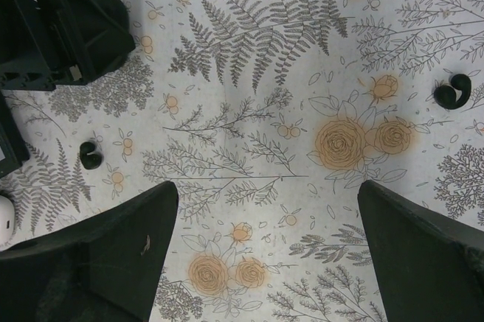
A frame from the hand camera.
Q: How wide is the small black earbud at (445, 95) where the fingers would close on it in cm? Just the number.
A: 1.9
Q: Checking: how far is the small black earbud at (445, 95) from my camera right now in cm? Just the number.
A: 23.4
Q: What length does the small black earbud at (445, 95) have in cm? Just the number.
A: 2.7
